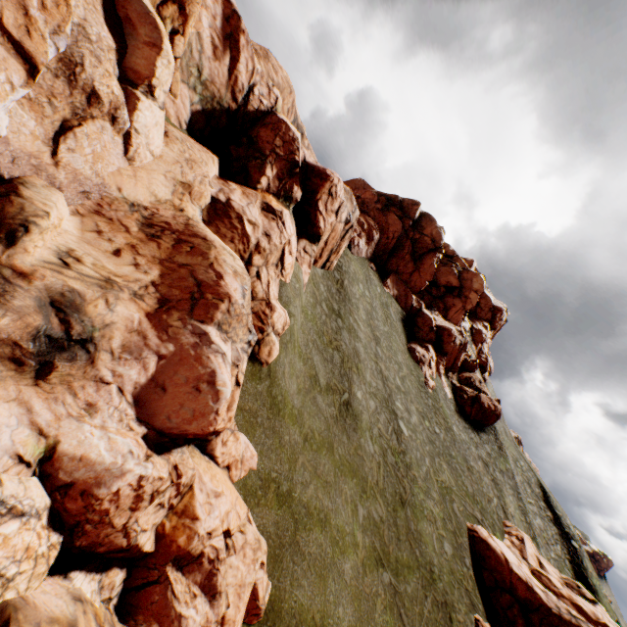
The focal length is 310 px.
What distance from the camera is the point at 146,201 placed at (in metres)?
10.4

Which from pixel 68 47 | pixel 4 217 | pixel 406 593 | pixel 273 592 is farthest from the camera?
pixel 406 593

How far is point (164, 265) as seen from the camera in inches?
346

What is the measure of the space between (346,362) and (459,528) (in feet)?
56.4

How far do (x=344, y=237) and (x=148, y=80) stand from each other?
1745 cm

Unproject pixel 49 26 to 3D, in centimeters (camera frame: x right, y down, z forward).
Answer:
(-445, -483, 529)

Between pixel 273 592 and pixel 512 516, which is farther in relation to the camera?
pixel 512 516

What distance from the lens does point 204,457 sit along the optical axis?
32.4 feet

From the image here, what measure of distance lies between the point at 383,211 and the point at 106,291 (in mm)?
40943

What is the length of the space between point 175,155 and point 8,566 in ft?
40.9

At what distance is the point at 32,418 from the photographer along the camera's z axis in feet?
18.4

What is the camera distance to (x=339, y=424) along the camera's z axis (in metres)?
19.3

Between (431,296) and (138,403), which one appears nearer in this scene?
(138,403)

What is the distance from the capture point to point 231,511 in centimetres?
1000

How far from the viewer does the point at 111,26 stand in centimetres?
855

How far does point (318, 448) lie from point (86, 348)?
12.9 m

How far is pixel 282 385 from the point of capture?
15227mm

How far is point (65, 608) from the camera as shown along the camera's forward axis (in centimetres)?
536

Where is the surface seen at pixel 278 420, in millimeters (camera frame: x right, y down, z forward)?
(-1599, 4932, 14414)

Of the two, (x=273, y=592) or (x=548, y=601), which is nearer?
(x=273, y=592)

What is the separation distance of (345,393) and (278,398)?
24.6ft

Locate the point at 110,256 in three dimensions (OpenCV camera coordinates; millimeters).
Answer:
(-5157, -1454, 7953)

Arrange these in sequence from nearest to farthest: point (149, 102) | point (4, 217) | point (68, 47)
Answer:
point (4, 217) < point (68, 47) < point (149, 102)
